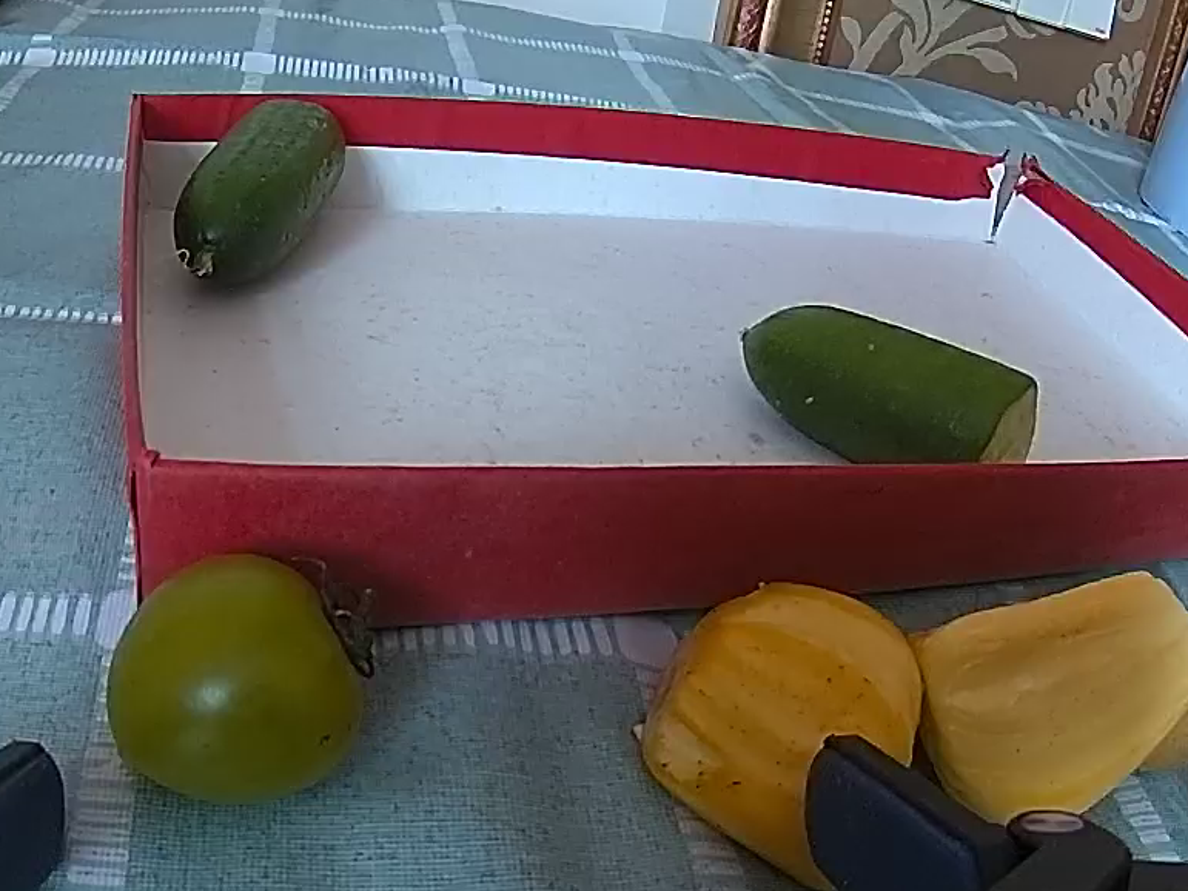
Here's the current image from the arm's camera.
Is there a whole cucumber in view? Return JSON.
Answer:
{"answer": true}
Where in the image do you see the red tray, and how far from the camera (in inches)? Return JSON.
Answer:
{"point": [758, 517], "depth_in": 7}
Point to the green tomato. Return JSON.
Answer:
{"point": [233, 675]}
